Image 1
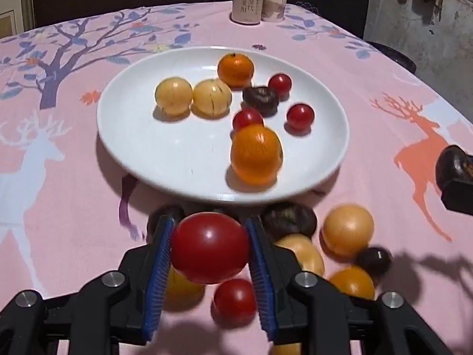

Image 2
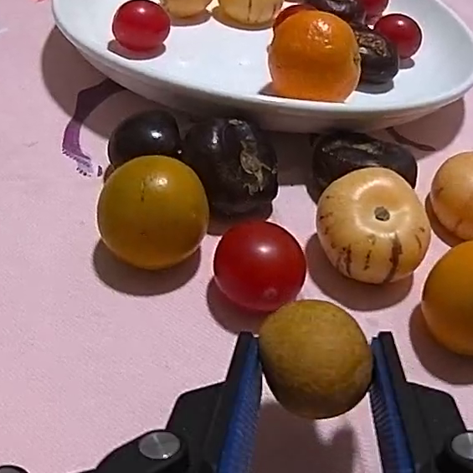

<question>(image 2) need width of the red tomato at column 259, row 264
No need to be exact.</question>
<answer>3cm</answer>
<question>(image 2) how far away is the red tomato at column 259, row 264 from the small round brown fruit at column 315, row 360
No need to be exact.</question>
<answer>5cm</answer>
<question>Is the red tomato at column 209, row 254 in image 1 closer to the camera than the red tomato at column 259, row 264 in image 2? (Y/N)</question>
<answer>Y</answer>
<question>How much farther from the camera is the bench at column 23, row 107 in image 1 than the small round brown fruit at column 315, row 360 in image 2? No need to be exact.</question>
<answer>22cm</answer>
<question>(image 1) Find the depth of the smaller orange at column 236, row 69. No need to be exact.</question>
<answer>34cm</answer>
